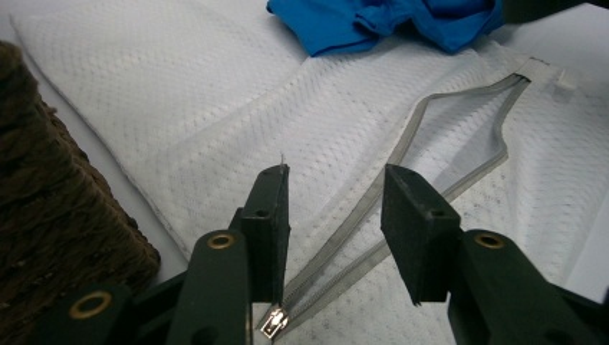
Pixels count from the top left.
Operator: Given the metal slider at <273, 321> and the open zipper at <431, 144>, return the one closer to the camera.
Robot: I'd say the metal slider.
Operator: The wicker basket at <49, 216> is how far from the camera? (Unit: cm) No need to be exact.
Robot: Close to 8 centimetres.
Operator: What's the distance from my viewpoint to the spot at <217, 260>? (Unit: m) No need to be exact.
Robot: Approximately 0.06 metres.
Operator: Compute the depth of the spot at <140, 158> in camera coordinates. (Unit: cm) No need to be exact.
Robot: 17 centimetres.
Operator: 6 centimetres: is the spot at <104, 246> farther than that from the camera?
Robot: Yes.
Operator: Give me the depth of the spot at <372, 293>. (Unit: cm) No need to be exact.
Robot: It's 14 centimetres away.
